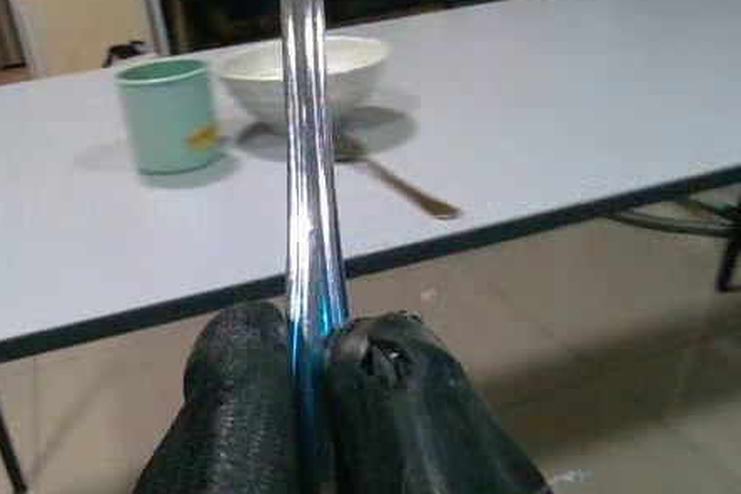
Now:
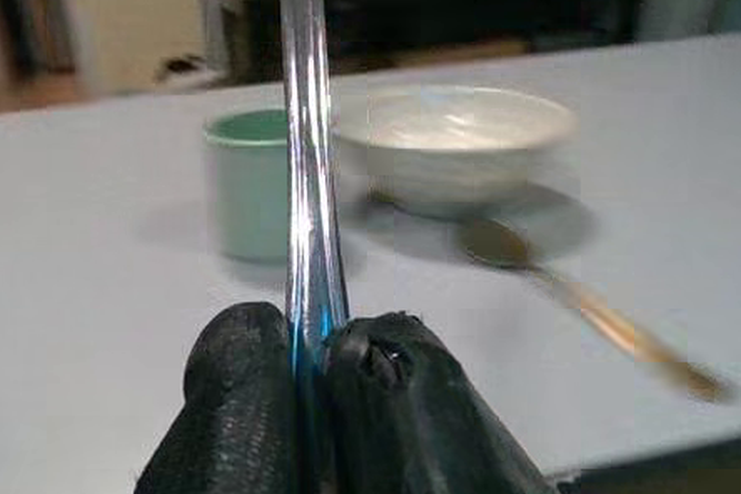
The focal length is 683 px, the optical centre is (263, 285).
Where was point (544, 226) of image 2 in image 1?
[378, 133]
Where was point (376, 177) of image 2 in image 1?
[249, 105]
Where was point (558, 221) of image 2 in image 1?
[389, 129]
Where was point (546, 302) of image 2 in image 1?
[368, 180]
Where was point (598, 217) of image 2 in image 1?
[420, 125]
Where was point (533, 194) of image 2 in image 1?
[381, 114]
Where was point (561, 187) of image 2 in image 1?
[399, 107]
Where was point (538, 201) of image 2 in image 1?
[383, 118]
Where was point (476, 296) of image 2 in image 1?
hidden
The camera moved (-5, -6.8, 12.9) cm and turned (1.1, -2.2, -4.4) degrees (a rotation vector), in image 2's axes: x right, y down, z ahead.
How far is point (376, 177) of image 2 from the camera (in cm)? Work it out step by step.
Same point in image 1: (249, 105)
Lens distortion: small
With the camera's turn undone = (249, 105) rotated by (-1.1, 2.2, 4.4) degrees = (288, 119)
Parallax in x = 288 - 376 = -88 px
Pixels from centre = 288 - 263 = 25 px
Depth = (focal length * move right - pixels from centre * move ahead) / parallax = (683 * (-5) - 25 * 12.9) / (-88) = (-3415 - 322.5) / (-88) = -3737.5 / (-88) = 42.5 cm
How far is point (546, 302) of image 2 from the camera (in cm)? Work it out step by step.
Same point in image 1: (368, 180)
Lens distortion: small
With the camera's turn undone = (368, 180) rotated by (-1.1, 2.2, 4.4) degrees = (402, 202)
Parallax in x = 402 - 546 = -144 px
Pixels from centre = 402 - 263 = 139 px
Depth = (focal length * move right - pixels from centre * move ahead) / parallax = (683 * (-5) - 139 * 12.9) / (-144) = (-3415 - 1793.1) / (-144) = -5208.1 / (-144) = 36.2 cm
